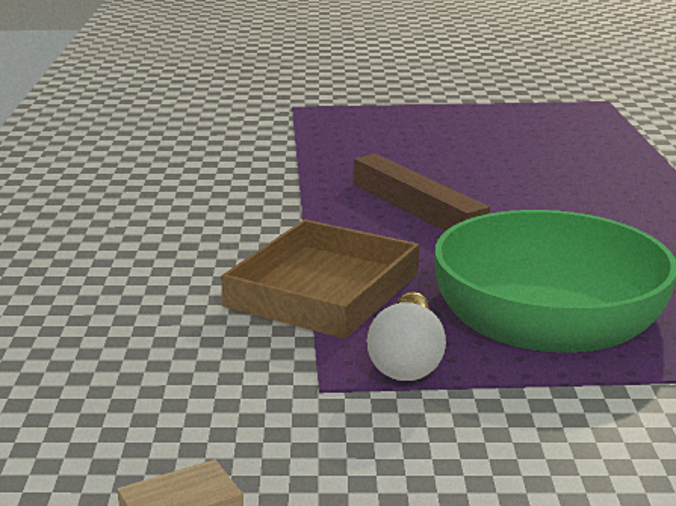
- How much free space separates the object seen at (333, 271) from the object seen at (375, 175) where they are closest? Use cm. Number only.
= 4.7
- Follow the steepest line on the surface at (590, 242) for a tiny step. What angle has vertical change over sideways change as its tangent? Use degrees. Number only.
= 76
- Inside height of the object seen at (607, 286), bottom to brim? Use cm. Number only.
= 2.2
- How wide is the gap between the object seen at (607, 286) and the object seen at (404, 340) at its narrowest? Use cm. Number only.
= 1.4
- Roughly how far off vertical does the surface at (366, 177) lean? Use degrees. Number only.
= 0
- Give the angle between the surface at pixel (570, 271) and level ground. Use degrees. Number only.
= 0
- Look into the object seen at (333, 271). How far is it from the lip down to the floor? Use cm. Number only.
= 1.4
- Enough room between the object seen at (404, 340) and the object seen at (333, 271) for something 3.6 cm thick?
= no
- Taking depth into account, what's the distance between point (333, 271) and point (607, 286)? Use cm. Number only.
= 13.0
